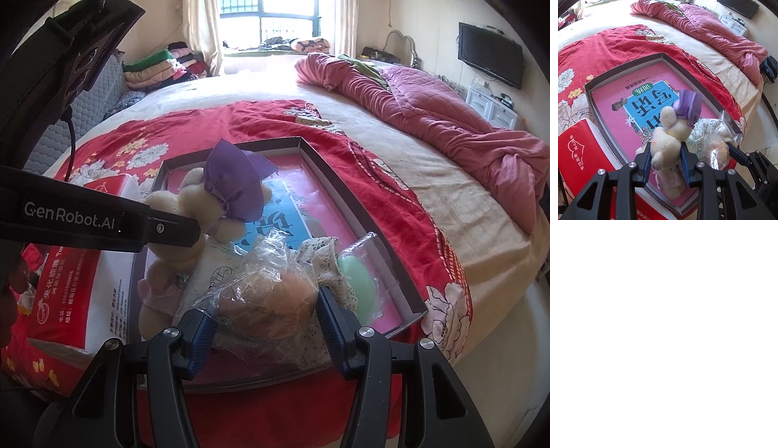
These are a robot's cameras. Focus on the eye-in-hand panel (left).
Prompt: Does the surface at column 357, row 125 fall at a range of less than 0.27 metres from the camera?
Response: No.

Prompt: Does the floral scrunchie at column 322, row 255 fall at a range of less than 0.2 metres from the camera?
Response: Yes.

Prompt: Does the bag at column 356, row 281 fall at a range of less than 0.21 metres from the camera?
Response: Yes.

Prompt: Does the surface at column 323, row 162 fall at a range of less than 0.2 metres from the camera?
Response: No.

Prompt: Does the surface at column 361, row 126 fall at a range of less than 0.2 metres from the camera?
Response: No.

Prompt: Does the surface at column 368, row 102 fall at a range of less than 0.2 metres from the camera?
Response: No.

